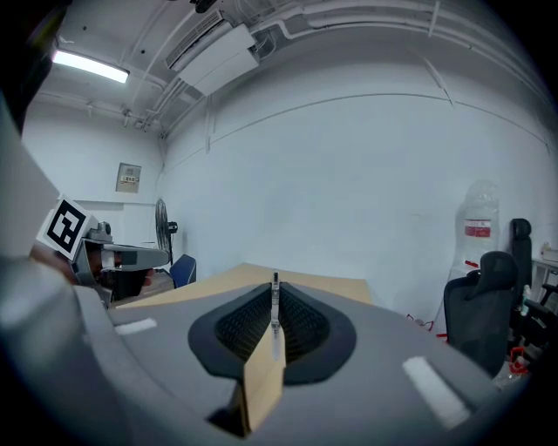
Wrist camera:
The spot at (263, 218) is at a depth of 1.063 m.
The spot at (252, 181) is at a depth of 1.109 m.
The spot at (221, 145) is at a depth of 1.305 m.
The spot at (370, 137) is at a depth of 0.694 m.
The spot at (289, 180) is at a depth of 0.960 m.
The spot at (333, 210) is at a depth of 0.827 m.
